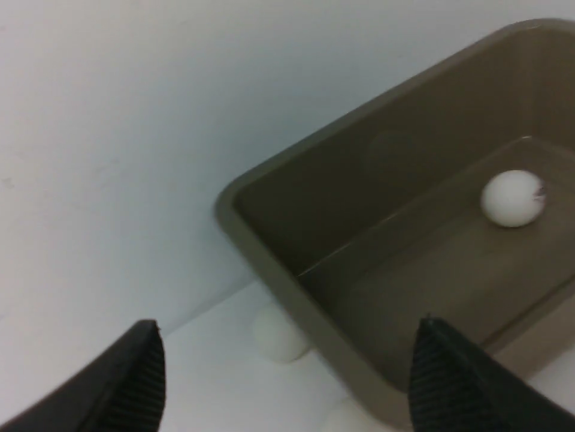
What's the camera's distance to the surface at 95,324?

38.8 cm

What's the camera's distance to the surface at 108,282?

37.7 cm

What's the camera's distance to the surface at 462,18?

42.3 cm

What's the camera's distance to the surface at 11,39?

27.9 cm

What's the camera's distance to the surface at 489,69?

43.6 cm

